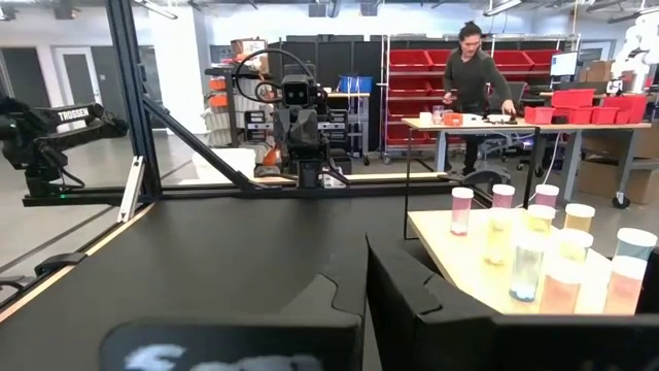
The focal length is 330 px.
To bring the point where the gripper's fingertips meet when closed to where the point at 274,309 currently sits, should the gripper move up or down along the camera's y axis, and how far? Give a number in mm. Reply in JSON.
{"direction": "down", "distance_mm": 122}

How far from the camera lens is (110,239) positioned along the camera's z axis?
22.32 inches

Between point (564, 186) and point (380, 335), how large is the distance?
12.542 ft

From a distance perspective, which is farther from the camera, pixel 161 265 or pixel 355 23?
pixel 355 23

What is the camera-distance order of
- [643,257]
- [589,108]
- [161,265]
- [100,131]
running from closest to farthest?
[643,257], [161,265], [100,131], [589,108]

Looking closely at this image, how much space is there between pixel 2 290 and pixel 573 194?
4.056 metres

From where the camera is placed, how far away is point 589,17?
4.658m

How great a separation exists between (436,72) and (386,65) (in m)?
0.674

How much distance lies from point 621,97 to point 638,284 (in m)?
3.184

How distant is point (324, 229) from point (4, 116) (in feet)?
2.272

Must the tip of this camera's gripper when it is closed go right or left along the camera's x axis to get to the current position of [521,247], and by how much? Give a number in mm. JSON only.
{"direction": "right", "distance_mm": 164}

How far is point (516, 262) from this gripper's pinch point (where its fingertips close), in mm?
268

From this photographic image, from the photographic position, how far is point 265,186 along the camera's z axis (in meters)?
0.785

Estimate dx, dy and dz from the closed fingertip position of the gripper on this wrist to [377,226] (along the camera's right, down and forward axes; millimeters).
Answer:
(73, 52, 493)

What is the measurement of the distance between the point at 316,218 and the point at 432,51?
14.685 feet

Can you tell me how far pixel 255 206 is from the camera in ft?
2.324

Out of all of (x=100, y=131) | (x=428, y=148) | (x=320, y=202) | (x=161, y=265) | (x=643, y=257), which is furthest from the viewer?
(x=428, y=148)

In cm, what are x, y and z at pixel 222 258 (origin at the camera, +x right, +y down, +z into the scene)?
(-16.2, 10.6, 49.7)

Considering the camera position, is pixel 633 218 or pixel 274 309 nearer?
pixel 274 309

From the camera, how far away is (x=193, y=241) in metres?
0.552

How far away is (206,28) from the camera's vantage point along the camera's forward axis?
4791mm

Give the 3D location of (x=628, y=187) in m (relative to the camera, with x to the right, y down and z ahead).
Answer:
(2.737, -0.002, 3.024)

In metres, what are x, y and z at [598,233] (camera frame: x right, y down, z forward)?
(2.024, 0.349, 2.485)

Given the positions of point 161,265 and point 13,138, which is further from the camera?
point 13,138

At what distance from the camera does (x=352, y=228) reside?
1.950ft

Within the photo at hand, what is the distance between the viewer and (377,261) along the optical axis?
8.3 centimetres

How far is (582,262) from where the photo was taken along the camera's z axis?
0.303 metres
